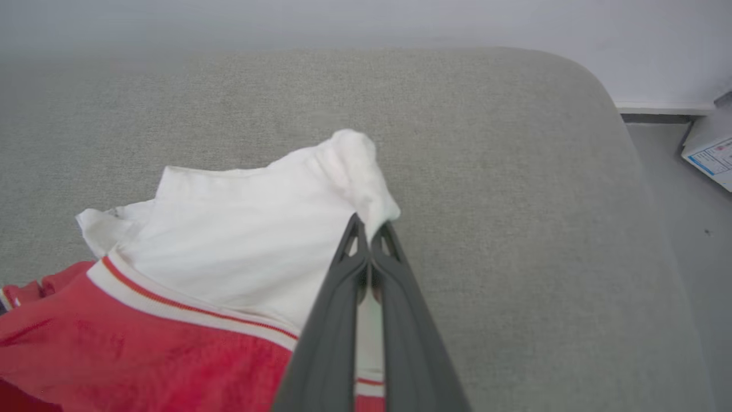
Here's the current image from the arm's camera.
<question>Calculate the distance from the surface at (465, 290) to the surface at (625, 334). Use centimeters. Number only.</question>
<answer>12.7</answer>
<question>Along the viewing direction, how far away is the surface at (523, 249) in centimeters? Number only.</question>
<answer>21.7</answer>
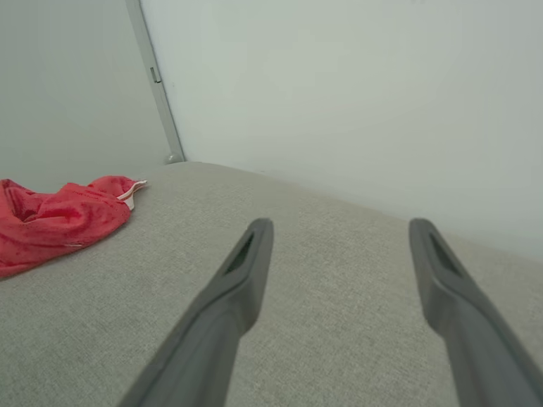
<question>Calculate the distance from the surface at (291, 263) to the garment at (27, 230). Use centimeters. Number only.</question>
<answer>27.4</answer>
<question>Along the viewing direction, how far away is the surface at (265, 162) in centimeters? Number only.</question>
<answer>79.3</answer>
